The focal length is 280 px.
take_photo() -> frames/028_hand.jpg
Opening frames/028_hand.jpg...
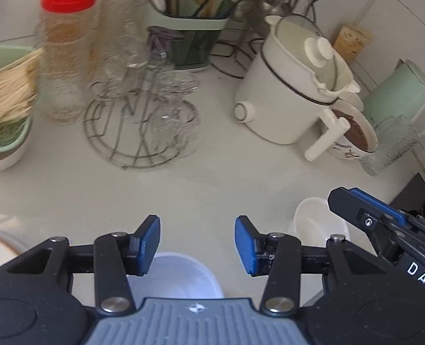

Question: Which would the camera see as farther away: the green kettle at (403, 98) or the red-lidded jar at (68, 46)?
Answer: green kettle

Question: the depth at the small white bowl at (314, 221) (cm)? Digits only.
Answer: 46.2

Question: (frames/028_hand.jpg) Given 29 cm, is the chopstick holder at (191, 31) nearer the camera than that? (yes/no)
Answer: No

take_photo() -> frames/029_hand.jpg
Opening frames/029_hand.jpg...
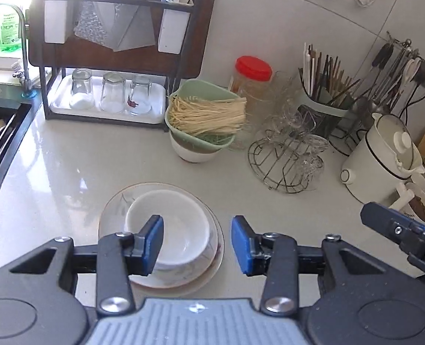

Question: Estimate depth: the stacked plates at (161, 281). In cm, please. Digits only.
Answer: 37.0

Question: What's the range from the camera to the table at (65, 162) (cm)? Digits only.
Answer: 49.5

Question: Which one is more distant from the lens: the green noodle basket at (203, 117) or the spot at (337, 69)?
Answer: spot at (337, 69)

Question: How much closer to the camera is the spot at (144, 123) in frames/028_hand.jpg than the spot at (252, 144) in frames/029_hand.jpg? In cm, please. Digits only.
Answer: 24.5

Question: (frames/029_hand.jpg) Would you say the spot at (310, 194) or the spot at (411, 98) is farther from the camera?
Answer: spot at (411, 98)

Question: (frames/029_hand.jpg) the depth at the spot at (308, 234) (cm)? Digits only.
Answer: 56.3

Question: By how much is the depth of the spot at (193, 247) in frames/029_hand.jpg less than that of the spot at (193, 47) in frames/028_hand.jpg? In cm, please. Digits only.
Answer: 11.5

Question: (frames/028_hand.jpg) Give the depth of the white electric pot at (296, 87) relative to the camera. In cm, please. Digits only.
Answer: 42.2

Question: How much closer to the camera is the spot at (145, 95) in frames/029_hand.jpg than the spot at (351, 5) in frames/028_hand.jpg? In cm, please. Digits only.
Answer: 10.6

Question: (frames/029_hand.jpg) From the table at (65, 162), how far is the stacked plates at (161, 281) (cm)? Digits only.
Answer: 30.6

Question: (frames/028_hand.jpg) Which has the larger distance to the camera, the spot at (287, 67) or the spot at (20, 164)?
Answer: spot at (287, 67)

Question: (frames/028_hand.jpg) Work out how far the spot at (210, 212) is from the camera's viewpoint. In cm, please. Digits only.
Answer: 40.9

